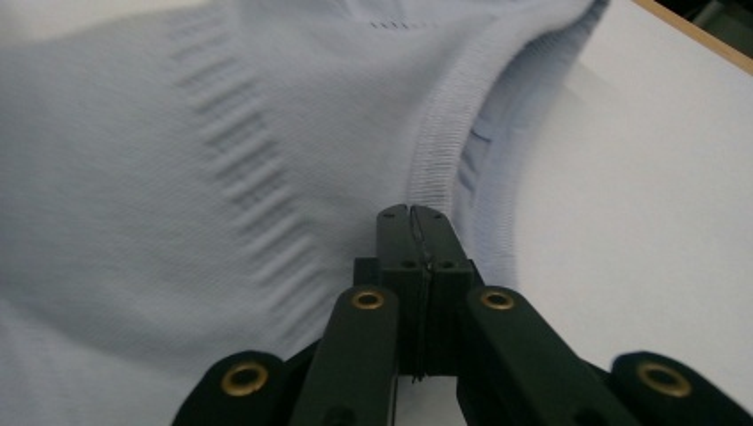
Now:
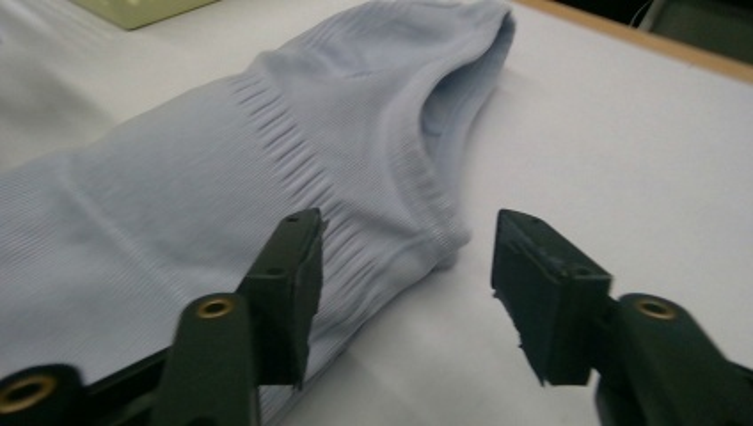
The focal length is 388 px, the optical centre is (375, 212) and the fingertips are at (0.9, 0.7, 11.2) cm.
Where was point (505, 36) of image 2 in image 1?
[595, 8]
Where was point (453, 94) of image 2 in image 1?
[515, 80]
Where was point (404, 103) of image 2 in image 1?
[459, 77]
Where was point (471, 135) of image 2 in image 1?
[530, 147]
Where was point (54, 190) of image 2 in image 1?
out of view
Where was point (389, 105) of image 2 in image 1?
[435, 77]
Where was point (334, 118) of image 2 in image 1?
[341, 89]
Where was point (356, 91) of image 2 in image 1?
[381, 50]
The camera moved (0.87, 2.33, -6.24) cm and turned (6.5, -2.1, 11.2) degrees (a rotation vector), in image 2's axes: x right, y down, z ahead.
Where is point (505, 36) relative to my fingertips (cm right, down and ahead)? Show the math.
In image 1: (595, 8)
Lens distortion: small
Corrected for the turn = (595, 8) rotated by (-6.5, 2.1, -11.2) degrees = (563, 20)
Disparity in x = 563 - 505 = 58 px
Pixels from centre = 563 - 375 = 188 px
Depth = (focal length * move right - pixels from centre * move ahead) / disparity = (388 * 0.87 - 188 * (-6.24)) / 58 = (337.56 - (-1173.12)) / 58 = 1510.68 / 58 = 26.0 cm
Right of the camera = (x - centre x) * depth / focal length = (505 - 375) * 26.0 / 388 = 8.7 cm
Down from the camera = (y - centre y) * depth / focal length = (36 - 212) * 26.0 / 388 = -11.8 cm
Offset = (right, down, depth) - fingertips = (8.7, -11.8, 26.0) - (0.9, 0.7, 11.2) = (7.8, -12.5, 14.8) cm
Would the fingertips close on that exact spot? no
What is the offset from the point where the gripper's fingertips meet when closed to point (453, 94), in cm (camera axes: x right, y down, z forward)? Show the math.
In image 1: (515, 80)
Lens distortion: small
Corrected for the turn = (515, 80) rotated by (-6.5, 2.1, -11.2) degrees = (502, 101)
Disparity in x = 502 - 453 = 49 px
Pixels from centre = 502 - 375 = 127 px
Depth = (focal length * move right - pixels from centre * move ahead) / disparity = (388 * 0.87 - 127 * (-6.24)) / 49 = (337.56 - (-792.48)) / 49 = 1130.04 / 49 = 23.1 cm
Right of the camera = (x - centre x) * depth / focal length = (453 - 375) * 23.1 / 388 = 4.6 cm
Down from the camera = (y - centre y) * depth / focal length = (94 - 212) * 23.1 / 388 = -7.0 cm
Offset = (right, down, depth) - fingertips = (4.6, -7.0, 23.1) - (0.9, 0.7, 11.2) = (3.7, -7.7, 11.9) cm
Would the fingertips close on that exact spot? no
